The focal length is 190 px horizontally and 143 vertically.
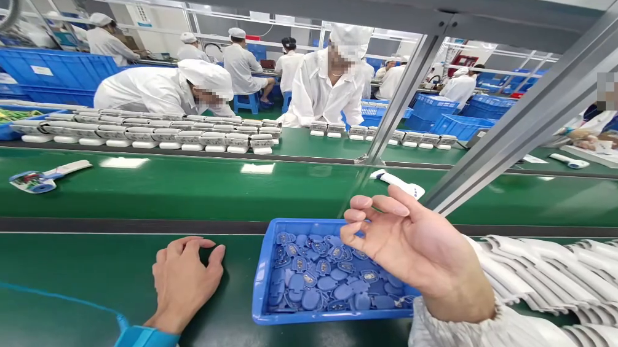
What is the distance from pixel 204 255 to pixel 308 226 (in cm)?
19.4

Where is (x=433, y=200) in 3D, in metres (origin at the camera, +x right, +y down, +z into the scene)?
(0.225, 0.064, 0.334)

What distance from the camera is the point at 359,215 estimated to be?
0.627 feet

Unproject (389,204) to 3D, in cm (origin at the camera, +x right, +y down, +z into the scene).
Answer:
(8.1, 4.2, 19.0)

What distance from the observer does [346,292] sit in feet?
0.96

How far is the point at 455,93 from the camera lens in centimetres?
314.9

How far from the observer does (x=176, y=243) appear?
32.7 cm

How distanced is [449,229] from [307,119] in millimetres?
1121

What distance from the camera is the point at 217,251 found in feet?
1.10

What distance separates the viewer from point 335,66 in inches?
37.94

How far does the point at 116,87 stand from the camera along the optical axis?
1030 millimetres

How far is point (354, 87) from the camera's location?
1.10 meters

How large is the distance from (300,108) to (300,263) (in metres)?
1.05

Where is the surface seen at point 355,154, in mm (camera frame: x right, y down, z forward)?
(233, -123, 955)

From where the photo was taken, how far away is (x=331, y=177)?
170.4 centimetres
